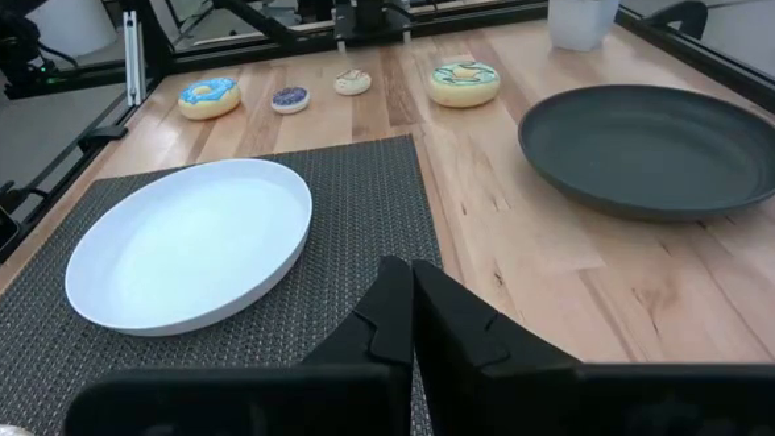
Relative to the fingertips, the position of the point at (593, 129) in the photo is higher.
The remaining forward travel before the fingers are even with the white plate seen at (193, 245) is 22.5 centimeters.
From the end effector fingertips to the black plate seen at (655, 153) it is 35.5 centimeters.
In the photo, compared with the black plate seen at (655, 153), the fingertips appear lower.
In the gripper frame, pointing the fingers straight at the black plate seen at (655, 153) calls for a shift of 23.5 centimeters right and 3.4 centimeters down.
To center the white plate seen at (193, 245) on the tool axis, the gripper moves 15.8 centimeters left and 10.4 centimeters down.
